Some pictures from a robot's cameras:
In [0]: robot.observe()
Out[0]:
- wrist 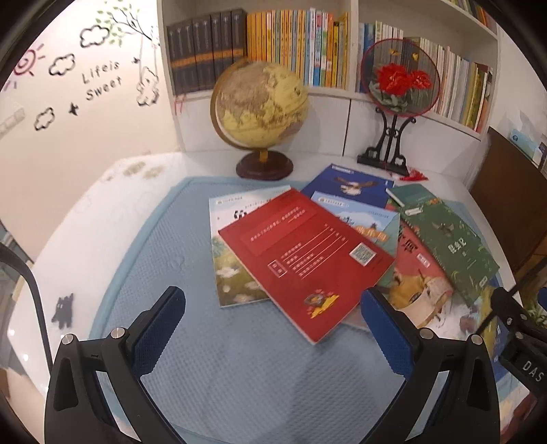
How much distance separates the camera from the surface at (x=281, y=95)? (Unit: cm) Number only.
31
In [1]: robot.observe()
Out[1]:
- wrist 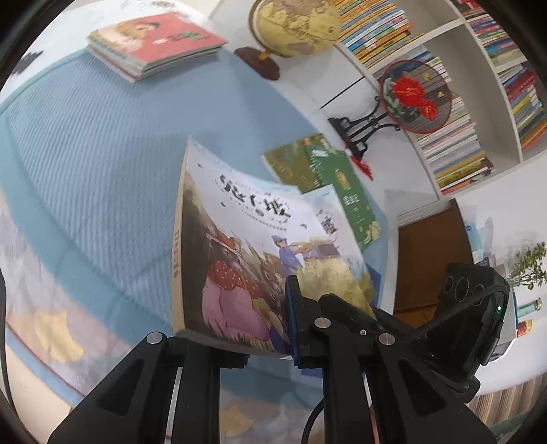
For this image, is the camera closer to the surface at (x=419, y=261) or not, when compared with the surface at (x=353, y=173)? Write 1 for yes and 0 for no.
0
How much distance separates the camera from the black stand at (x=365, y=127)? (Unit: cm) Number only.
50
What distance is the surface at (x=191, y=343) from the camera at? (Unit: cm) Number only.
6
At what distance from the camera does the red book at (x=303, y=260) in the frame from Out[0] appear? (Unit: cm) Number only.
28
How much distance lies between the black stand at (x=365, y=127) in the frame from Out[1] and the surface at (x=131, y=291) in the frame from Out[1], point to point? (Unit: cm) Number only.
62
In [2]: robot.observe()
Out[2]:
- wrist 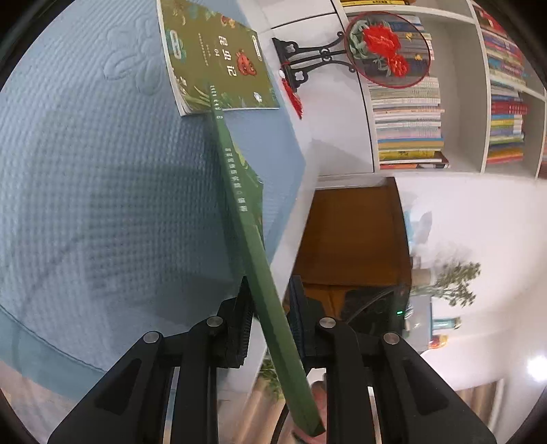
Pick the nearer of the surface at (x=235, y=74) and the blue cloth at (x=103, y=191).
blue cloth at (x=103, y=191)
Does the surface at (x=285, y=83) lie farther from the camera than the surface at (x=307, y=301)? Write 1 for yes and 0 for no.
1
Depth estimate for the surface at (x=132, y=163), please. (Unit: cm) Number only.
12
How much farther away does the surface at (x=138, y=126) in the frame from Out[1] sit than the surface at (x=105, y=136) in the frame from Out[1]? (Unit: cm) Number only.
3
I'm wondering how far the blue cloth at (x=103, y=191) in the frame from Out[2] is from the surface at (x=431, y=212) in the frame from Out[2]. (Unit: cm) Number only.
75
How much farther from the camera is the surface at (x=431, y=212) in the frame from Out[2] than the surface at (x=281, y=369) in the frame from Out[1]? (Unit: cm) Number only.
33
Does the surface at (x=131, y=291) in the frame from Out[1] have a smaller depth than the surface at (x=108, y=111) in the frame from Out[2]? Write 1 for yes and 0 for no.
0
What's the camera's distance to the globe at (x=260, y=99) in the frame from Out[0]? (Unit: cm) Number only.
30
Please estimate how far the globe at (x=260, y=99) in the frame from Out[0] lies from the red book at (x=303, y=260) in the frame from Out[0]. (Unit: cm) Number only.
27
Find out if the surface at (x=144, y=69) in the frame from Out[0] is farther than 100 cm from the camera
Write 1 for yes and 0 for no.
1
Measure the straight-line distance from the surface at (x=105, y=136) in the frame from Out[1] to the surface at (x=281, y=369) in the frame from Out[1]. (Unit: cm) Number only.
33
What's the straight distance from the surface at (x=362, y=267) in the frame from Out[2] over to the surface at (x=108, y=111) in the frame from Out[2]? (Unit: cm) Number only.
47
